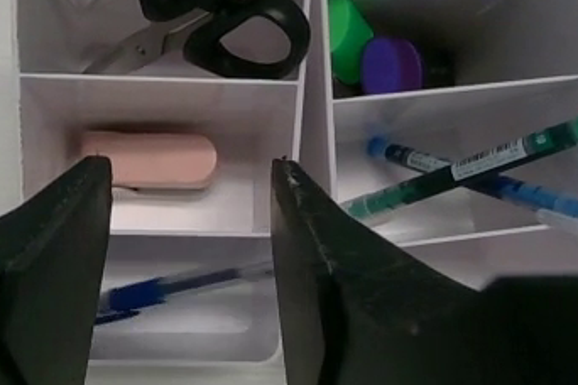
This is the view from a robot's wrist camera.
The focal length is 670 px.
<question>Along the approach direction, how far must the gripper still advance to reach the beige eraser?</question>
<answer>8.0 cm</answer>
<question>How much more must the gripper move forward for its fingers to be level with the barcode label at [507, 152]?</question>
<answer>5.7 cm</answer>
<question>For alignment with the barcode label at [507, 152], would you move the gripper left or right?</question>
<answer>Right</answer>
<question>The beige eraser right of the gripper? Answer yes or no.</question>
<answer>No</answer>
